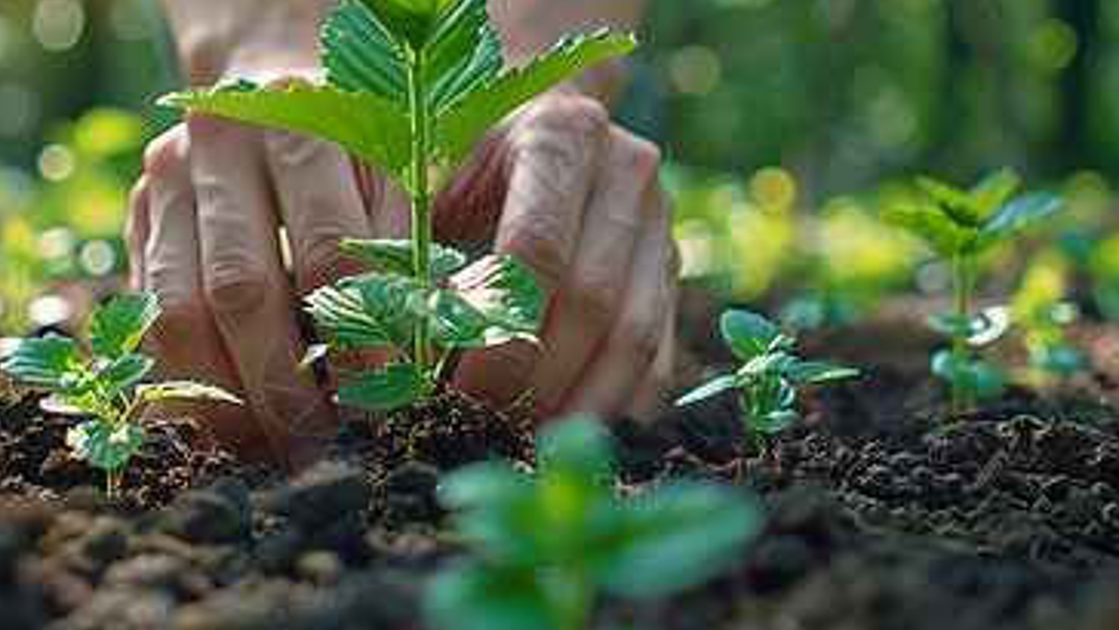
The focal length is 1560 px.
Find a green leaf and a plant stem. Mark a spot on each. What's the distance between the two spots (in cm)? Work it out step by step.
Green leaf: pixel (318, 118), depth: about 43.7 cm
Plant stem: pixel (419, 204), depth: about 45.3 cm
Offset in the image plane: about 3.7 cm
Depth offset = 45.3 - 43.7 = 1.6 cm
Distance = sqrt(offset in the image plane^2 + depth offset^2) = sqrt(3.7^2 + 1.6^2) = 4.0 cm
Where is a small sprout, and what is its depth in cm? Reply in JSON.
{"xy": [407, 121], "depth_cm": 44.5}
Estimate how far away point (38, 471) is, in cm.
48.1
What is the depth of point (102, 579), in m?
0.38
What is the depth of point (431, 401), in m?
0.47
